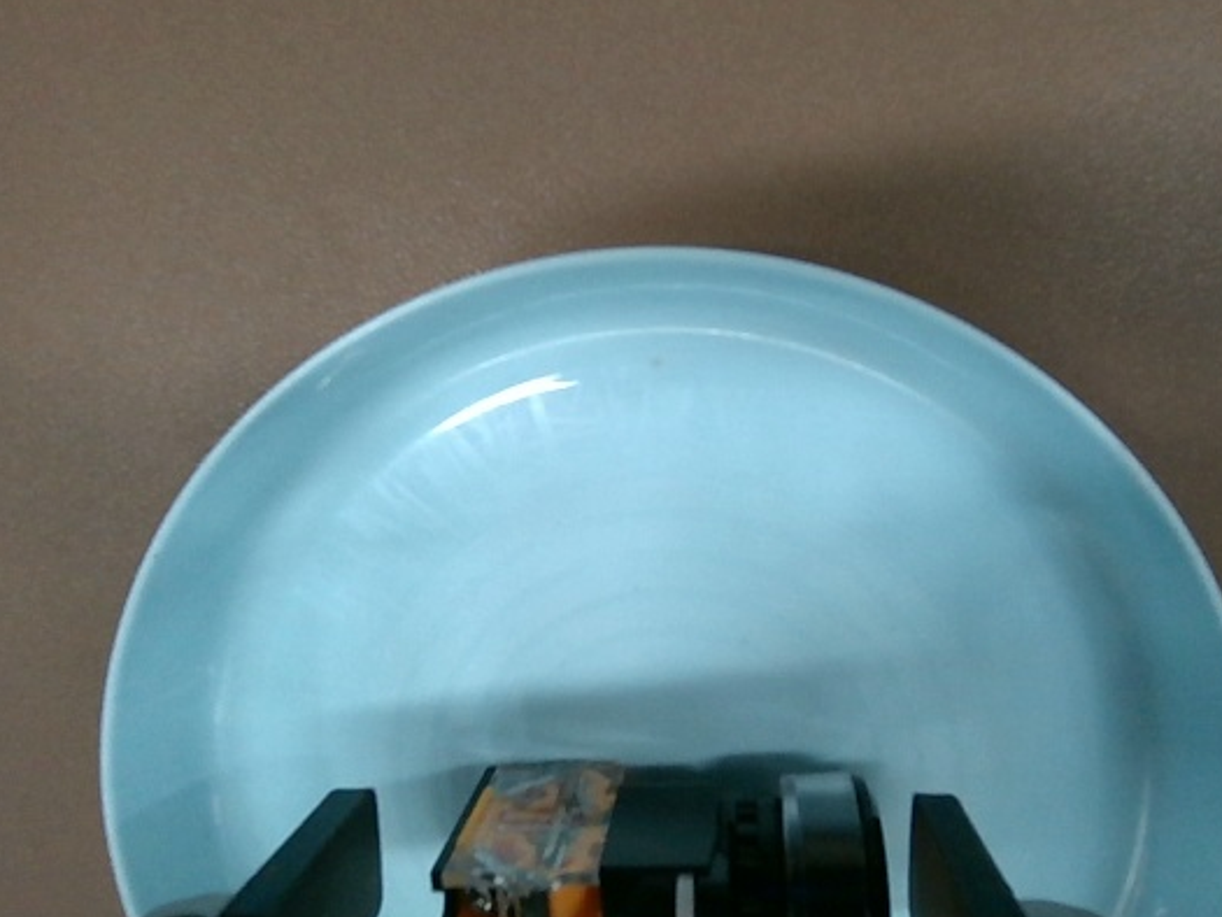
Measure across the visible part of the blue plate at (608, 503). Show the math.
Physical size ≈ 17.1 cm
Edges: (108, 687), (1216, 587)
Size in the image = √((1216 - 108)² + (687 - 587)²) = 1113 px
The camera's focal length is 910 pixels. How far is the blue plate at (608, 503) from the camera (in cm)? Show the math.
Depth = focal length · physical size / size in the image = 910 · 17.1 / 1113 = 14.0 cm
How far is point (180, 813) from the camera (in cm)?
15.4
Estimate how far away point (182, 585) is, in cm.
14.3
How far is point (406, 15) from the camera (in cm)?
13.8
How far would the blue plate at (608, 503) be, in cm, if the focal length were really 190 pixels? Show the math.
Depth = focal length · physical size / size in the image = 190 · 17.1 / 1113 = 2.9 cm
